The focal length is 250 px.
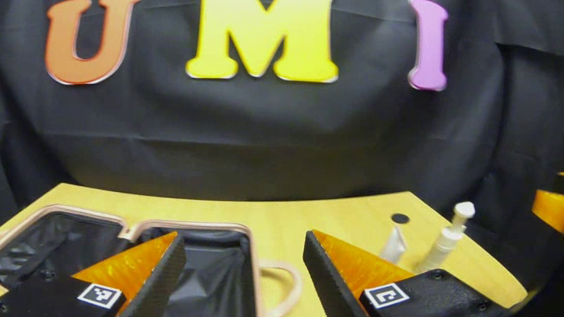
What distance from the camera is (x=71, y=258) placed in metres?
0.242

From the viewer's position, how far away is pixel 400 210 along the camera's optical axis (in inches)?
23.41

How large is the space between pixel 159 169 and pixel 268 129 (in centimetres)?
28.4

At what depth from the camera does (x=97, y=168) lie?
1.675ft

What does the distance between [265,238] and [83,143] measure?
0.522 m

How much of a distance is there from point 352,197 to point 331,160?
159 mm

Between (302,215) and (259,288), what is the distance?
295 millimetres

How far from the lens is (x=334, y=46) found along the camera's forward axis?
0.489 metres

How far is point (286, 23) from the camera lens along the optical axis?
453 millimetres

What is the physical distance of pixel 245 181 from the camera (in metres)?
0.578

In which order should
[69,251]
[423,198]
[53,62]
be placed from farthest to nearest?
[423,198] > [53,62] > [69,251]

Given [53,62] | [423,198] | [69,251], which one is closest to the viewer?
[69,251]

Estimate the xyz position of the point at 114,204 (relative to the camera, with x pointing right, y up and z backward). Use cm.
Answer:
(-39.7, -14.2, -48.4)

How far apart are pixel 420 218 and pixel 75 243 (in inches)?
29.46

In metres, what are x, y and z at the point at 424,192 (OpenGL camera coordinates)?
(0.458, -0.135, -0.684)

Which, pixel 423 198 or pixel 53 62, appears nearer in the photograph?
pixel 53 62

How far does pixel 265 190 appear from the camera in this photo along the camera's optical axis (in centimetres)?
59.9

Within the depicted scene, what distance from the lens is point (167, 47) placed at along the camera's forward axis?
435 mm

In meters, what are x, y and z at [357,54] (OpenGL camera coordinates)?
(0.183, 0.266, -0.501)

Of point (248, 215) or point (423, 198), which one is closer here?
point (248, 215)

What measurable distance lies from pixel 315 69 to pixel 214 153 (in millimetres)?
312

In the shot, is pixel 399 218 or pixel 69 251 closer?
pixel 69 251

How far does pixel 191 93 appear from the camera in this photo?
1.571 ft
